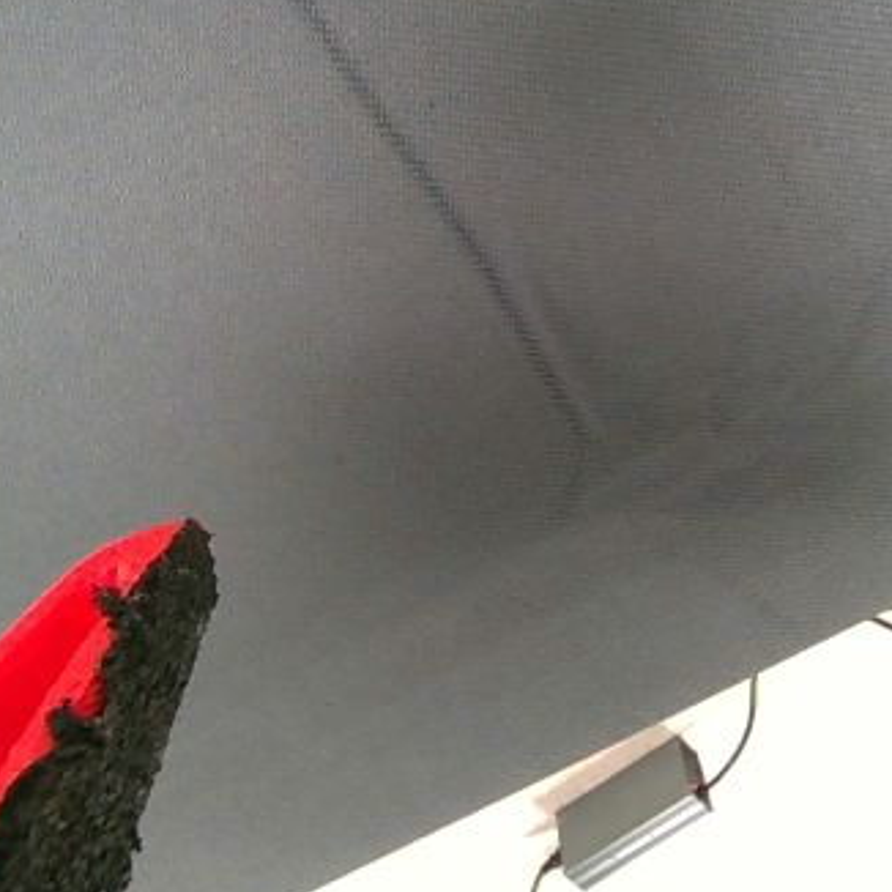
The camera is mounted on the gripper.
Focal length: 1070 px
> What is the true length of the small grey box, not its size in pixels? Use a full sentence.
Measured along its longest side, the small grey box is about 0.7 feet.
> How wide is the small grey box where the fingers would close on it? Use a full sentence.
The real-world width of the small grey box is close to 0.3 feet.
